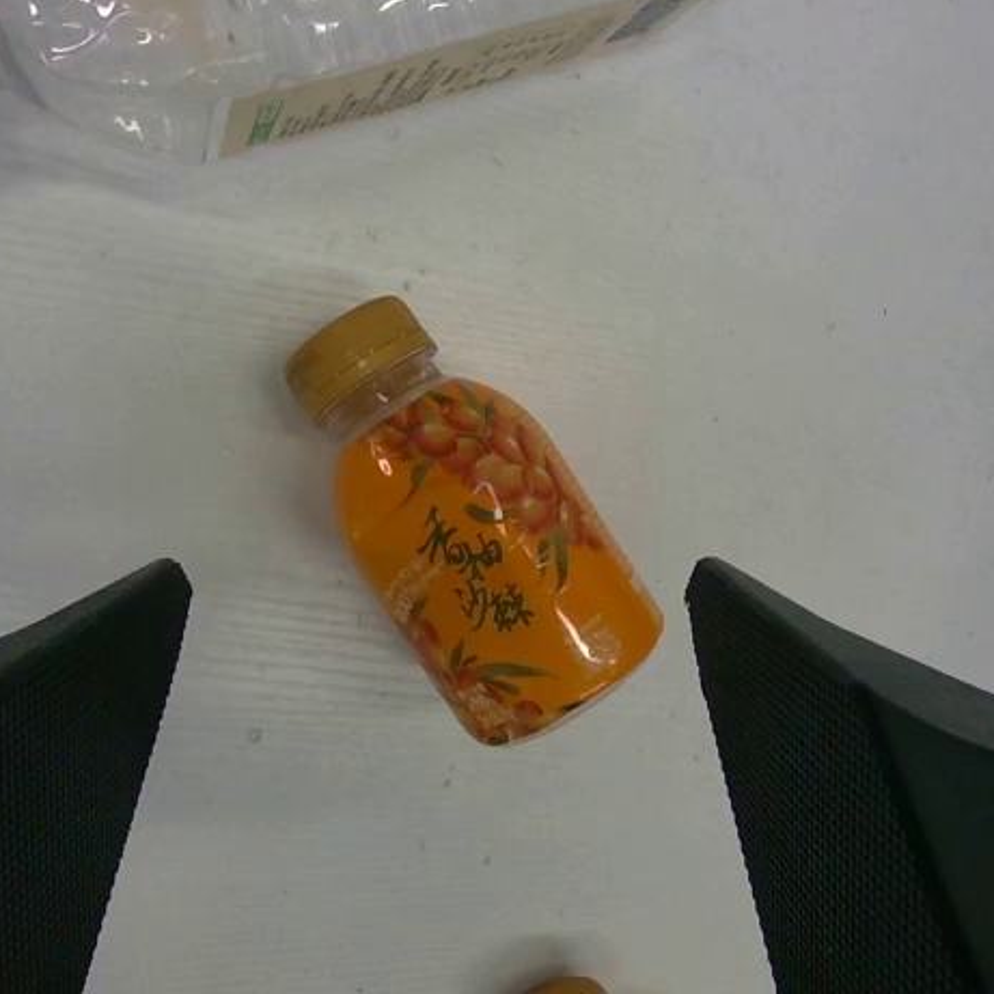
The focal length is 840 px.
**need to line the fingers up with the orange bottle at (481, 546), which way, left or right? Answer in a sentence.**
Measured against the claw, the orange bottle at (481, 546) lies right.

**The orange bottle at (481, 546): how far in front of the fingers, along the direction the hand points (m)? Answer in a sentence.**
In the gripper's forward direction, the gap from the tips to the orange bottle at (481, 546) measures 0.044 m.

